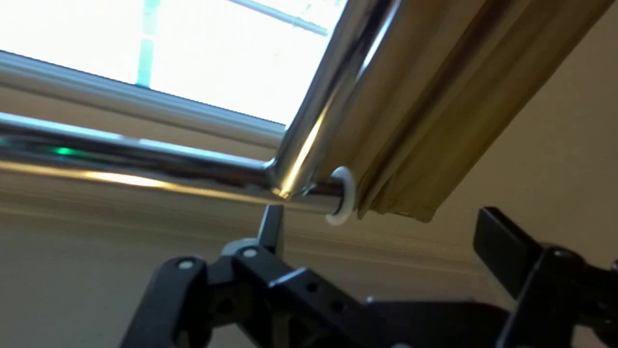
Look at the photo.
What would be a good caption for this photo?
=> A gripper's view of shiny metal tubing by a bright window and curtain.
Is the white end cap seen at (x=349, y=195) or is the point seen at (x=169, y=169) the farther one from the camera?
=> The white end cap is the more distant one.
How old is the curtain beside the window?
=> I can't tell the curtain's age from this photo.
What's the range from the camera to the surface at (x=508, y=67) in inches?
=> Maybe 45.3 inches.
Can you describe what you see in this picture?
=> A shiny metal frame made of joined tubes with a white ring near its end stands in front of a bright window with a tan curtain, and black gripper parts are visible along the bottom.
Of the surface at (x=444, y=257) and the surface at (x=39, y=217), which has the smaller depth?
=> That would be the surface at (x=39, y=217).
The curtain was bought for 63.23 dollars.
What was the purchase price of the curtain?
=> The curtain cost 63.23 dollars.
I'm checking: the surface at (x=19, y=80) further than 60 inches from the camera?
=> nope
